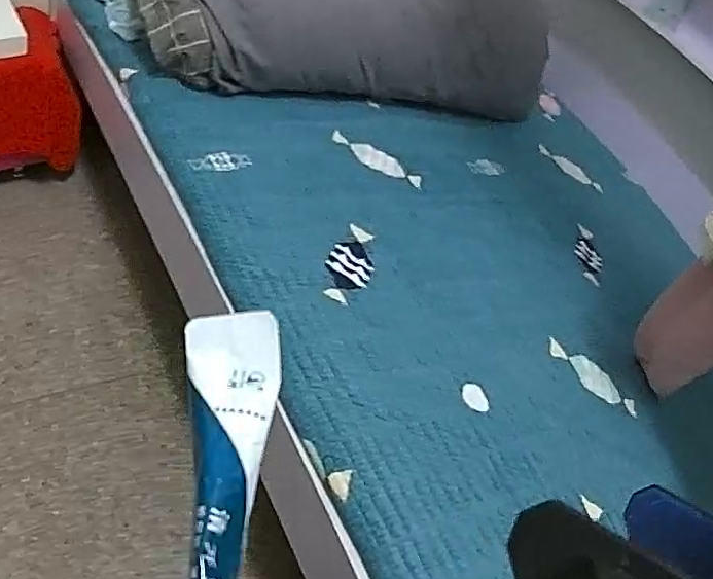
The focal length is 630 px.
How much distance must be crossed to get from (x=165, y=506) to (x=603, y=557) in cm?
99.1

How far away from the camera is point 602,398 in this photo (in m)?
0.905

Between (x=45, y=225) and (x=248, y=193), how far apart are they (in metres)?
0.646

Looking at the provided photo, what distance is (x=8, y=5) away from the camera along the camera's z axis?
3.921ft

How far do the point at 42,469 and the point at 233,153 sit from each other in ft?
1.996

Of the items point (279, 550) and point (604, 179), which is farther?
point (604, 179)

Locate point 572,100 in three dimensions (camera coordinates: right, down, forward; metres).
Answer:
(0.622, -0.552, 1.666)

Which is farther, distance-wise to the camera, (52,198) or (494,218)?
(52,198)

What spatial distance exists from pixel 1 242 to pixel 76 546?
2.333 ft

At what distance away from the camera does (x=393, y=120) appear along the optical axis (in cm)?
121.6

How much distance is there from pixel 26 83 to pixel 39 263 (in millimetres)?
395

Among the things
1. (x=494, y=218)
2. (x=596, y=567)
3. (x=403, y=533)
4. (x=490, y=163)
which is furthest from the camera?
(x=490, y=163)

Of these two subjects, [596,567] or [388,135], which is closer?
[596,567]

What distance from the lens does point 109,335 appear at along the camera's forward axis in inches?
45.41

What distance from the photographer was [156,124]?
3.192 ft

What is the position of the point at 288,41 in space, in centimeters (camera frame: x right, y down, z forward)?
(-9.3, -42.9, 102.7)

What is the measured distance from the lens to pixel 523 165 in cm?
130.9

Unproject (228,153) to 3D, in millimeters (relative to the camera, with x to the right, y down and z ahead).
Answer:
(-187, -215, 958)

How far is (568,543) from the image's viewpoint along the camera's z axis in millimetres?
105

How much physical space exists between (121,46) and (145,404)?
0.694 meters

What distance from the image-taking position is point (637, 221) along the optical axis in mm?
1372

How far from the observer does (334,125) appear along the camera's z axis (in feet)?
3.690

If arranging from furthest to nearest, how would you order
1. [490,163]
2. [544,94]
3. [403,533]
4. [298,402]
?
[544,94] > [490,163] > [298,402] > [403,533]
